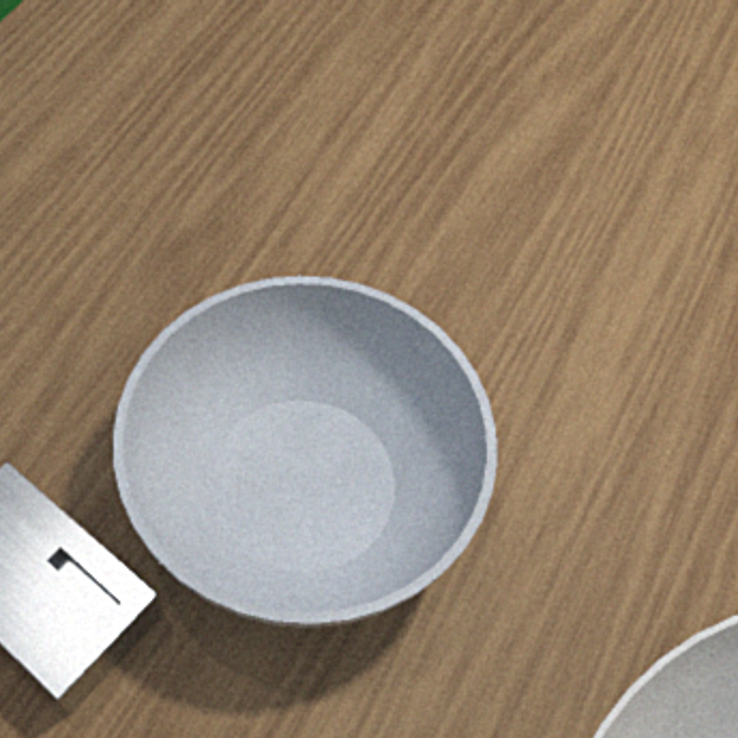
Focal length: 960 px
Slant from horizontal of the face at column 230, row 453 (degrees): 4
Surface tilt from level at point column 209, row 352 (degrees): 63
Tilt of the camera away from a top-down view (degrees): 30
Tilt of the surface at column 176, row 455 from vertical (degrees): 44
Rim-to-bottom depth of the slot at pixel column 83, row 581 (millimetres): 8
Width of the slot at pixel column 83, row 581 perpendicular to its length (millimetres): 6
